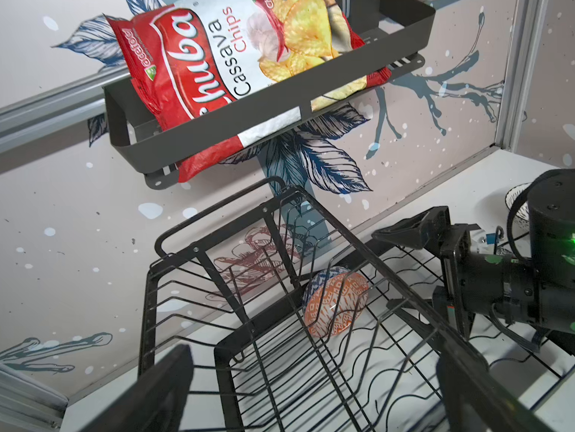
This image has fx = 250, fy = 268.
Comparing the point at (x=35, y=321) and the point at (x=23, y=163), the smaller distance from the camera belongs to the point at (x=23, y=163).
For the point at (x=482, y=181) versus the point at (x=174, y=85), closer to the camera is the point at (x=174, y=85).
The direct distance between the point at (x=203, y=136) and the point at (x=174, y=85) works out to 6.7 cm.
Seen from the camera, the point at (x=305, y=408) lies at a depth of 36.4 cm.
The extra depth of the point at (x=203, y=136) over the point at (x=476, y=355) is 13.2 cm.
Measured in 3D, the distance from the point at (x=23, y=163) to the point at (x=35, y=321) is 26.1 cm.
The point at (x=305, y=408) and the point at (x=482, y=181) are 59.2 cm apart.
